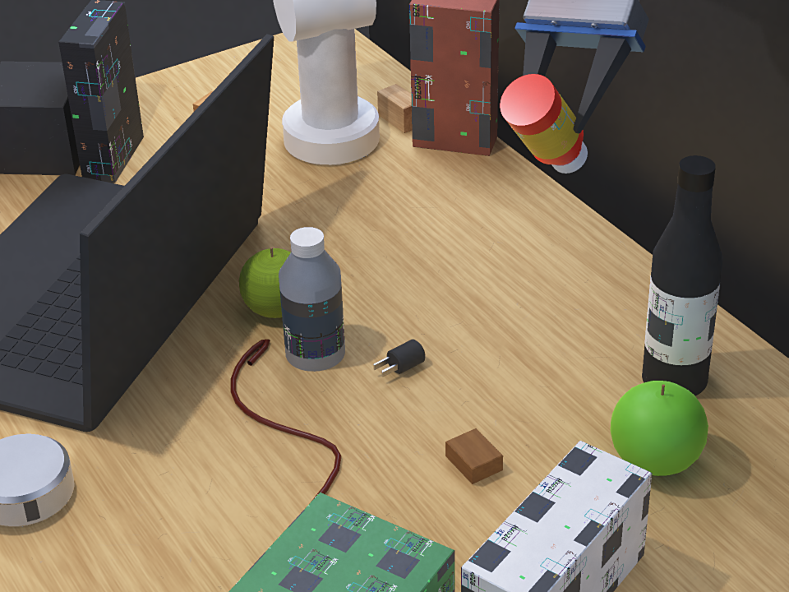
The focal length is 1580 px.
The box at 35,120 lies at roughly 1.72 m from the camera.
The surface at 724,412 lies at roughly 1.42 m from the camera.
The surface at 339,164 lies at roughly 1.76 m from the camera.
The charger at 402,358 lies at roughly 1.46 m from the camera.
